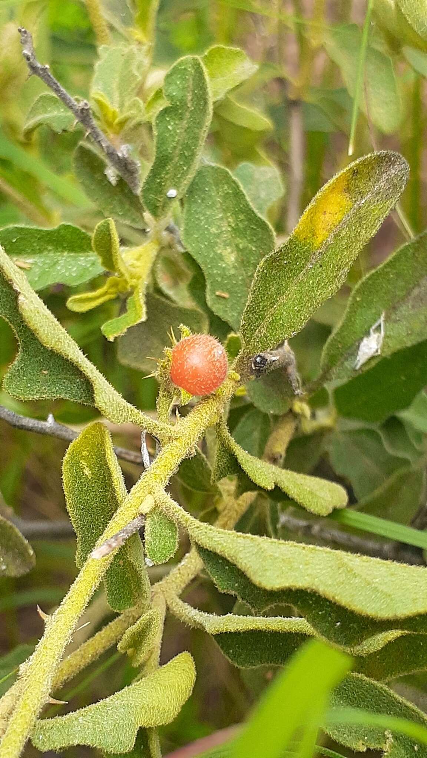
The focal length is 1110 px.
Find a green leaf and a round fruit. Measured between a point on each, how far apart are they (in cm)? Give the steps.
Green leaf: at (321, 249), depth ≈ 18.7 cm
Round fruit: at (198, 364), depth ≈ 17.4 cm
Gap in the image plane ≈ 2.8 cm
Depth gap = 18.7 - 17.4 = 1.3 cm
Total distance = √(gap in the image plane² + depth gap²) = √(2.8² + 1.3²) = 3.1 cm
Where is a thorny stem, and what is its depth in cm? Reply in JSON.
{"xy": [83, 116], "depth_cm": 21.2}
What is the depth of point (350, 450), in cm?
25.7
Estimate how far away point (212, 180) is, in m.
0.217
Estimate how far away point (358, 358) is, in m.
0.219
